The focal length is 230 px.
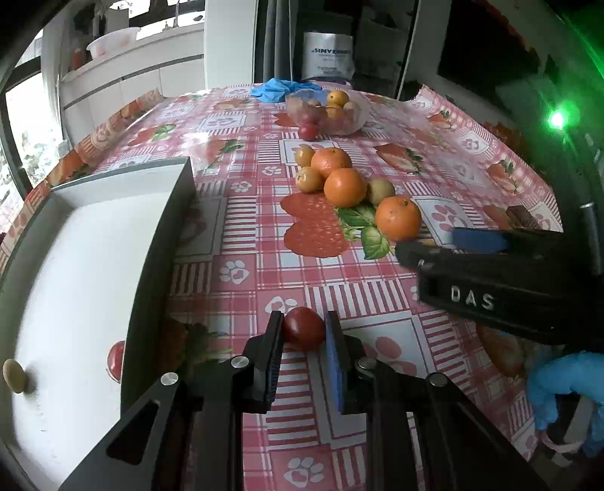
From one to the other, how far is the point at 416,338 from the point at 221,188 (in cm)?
20.2

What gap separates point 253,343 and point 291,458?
2.56 inches

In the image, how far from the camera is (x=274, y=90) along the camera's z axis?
1.287 ft

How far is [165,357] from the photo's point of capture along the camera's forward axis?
10.7cm

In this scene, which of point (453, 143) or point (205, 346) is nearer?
point (205, 346)

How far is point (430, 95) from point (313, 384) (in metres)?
0.738

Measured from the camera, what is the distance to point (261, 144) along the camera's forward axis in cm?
26.2

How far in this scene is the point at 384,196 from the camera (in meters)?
0.186

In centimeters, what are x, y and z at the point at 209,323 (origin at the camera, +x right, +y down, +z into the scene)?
(-5.5, 3.8, 12.5)

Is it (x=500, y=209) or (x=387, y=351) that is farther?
(x=500, y=209)

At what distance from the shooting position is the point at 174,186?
0.469 ft

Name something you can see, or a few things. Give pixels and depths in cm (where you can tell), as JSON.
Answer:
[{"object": "tablecloth", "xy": [241, 226], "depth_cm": 17.3}, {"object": "white tray", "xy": [162, 241], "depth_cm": 12.7}, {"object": "clear bowl", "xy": [355, 121]}, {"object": "red cherry tomato", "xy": [302, 328], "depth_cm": 10.9}, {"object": "loose cherry tomato", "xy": [308, 131], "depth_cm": 26.7}]

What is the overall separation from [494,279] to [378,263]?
9.7cm

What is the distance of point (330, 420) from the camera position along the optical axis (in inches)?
3.85

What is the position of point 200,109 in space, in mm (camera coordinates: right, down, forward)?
(-209, -299, 365)

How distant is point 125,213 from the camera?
16.9 cm

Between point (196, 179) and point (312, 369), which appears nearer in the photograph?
point (312, 369)

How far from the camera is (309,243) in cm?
16.9
